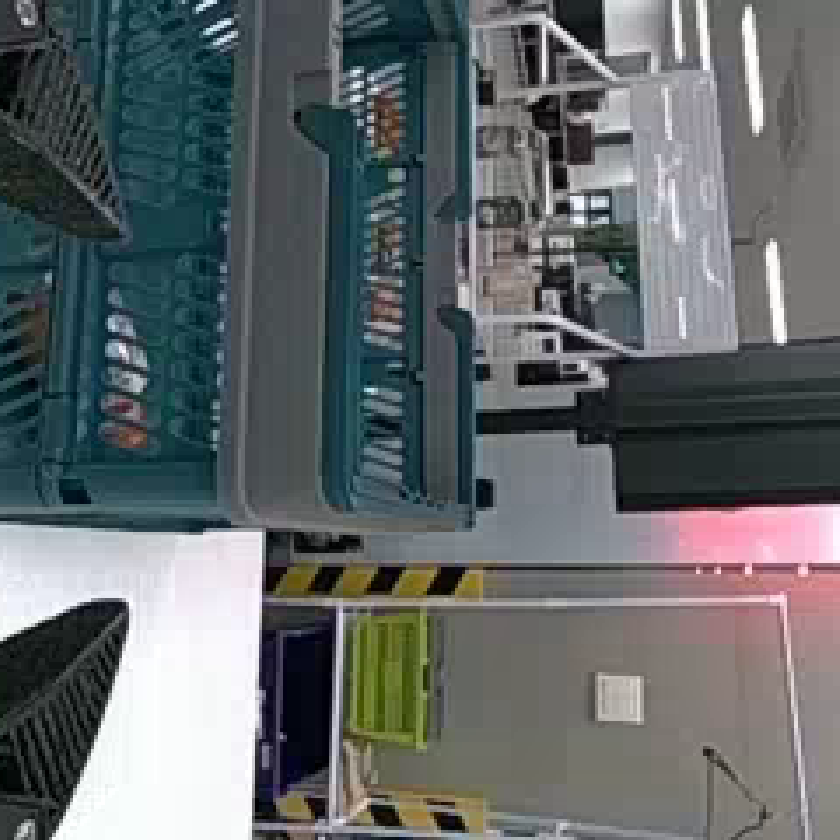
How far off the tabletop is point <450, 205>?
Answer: 222 mm.
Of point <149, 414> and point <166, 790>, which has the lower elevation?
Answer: Point <166, 790>.
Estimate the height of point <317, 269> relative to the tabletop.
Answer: 230 mm.
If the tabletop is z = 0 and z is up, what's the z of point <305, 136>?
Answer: 222 mm.
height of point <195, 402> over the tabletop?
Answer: 166 mm.
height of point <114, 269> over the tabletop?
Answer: 121 mm.
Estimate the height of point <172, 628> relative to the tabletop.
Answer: 0 mm.
